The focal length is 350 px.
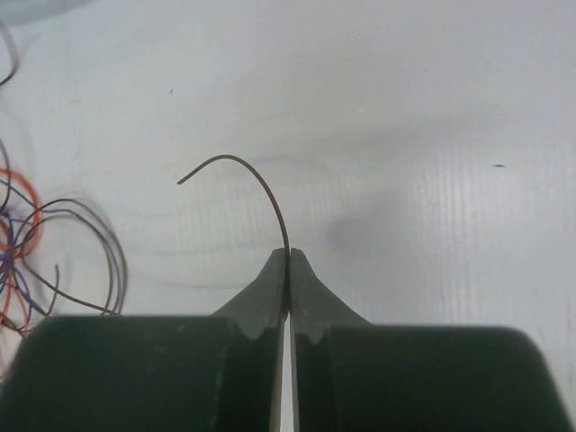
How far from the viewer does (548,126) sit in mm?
197

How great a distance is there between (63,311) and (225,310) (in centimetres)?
27.5

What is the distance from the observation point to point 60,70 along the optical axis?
10.91 inches

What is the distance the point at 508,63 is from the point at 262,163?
0.158 m

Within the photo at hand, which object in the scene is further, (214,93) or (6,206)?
(6,206)

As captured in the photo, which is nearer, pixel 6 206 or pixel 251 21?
pixel 251 21

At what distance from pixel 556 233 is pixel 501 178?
0.043 metres

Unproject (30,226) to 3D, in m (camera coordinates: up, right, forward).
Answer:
(-0.008, -0.223, 0.293)

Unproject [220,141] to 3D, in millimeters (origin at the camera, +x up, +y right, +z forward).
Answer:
(53, -51, 246)

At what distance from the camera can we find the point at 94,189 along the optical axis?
275mm

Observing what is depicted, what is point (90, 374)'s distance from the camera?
1.20 inches

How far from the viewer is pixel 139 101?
261 mm

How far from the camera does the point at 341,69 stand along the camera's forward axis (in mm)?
224

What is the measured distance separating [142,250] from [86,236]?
0.053 m

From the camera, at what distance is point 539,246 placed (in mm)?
200

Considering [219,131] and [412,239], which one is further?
[219,131]

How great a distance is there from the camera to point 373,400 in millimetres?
29
